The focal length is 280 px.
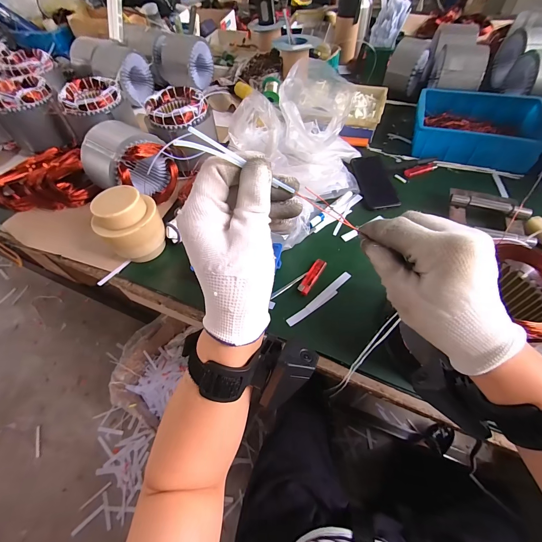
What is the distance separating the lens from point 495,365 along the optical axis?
17.0 cm

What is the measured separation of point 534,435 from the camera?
178 mm

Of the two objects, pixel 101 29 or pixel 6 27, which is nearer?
pixel 101 29

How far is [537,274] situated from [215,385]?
0.39 metres

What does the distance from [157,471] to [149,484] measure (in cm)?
1.6

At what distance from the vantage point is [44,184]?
26.79 inches

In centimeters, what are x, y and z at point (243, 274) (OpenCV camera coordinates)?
(-1.7, 0.2, 17.4)

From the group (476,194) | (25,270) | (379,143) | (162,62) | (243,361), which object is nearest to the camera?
(243,361)

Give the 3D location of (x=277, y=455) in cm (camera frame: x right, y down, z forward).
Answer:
(1.3, 37.4, 56.4)

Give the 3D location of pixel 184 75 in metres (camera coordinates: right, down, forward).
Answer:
(-0.303, -0.685, 0.986)

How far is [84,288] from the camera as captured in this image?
1510 millimetres

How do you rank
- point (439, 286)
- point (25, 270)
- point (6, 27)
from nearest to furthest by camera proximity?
point (439, 286), point (6, 27), point (25, 270)

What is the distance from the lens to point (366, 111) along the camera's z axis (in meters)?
0.80

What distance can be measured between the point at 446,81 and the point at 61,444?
180.5 cm

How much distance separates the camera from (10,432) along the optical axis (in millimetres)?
1147

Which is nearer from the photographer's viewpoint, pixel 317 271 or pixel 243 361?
pixel 243 361

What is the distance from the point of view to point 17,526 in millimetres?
958

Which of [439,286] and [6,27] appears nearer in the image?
[439,286]

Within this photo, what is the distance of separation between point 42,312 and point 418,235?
1.86 meters

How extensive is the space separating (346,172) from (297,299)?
1.159ft

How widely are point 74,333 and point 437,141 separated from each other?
5.483ft

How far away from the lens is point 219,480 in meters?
0.27

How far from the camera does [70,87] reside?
736 millimetres
